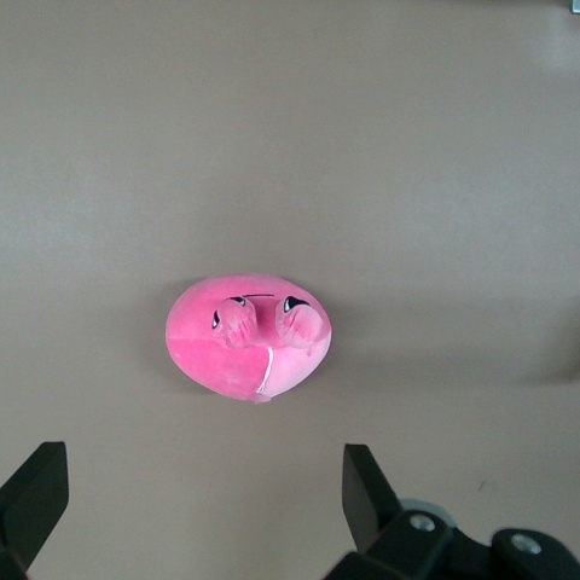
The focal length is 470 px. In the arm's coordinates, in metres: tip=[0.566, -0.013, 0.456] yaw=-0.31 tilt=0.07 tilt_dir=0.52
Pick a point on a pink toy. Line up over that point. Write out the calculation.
Pink toy: pixel (248, 335)
Spot straight below the gripper: (210, 344)
Gap right in the image ≈ 0.037 m
Gap up in the image ≈ 0.013 m
Image right, in the arm's axes = (cos(yaw), sin(yaw)) = (cos(-0.31), sin(-0.31)) = (0.952, -0.305)
Image up, in the arm's axes = (-sin(yaw), cos(yaw)) = (0.305, 0.952)
Move = gap right · image right + gap up · image up = 0.037 · (0.952, -0.305) + 0.013 · (0.305, 0.952) = (0.039, 0.001) m
Target = tip + move = (0.566, -0.013) + (0.039, 0.001) = (0.605, -0.012) m
Distance to move = √(0.039² + 0.001²) = 0.039 m
Lined up to begin with (within 0.02 m)? 0.039 ≥ 0.02, so no
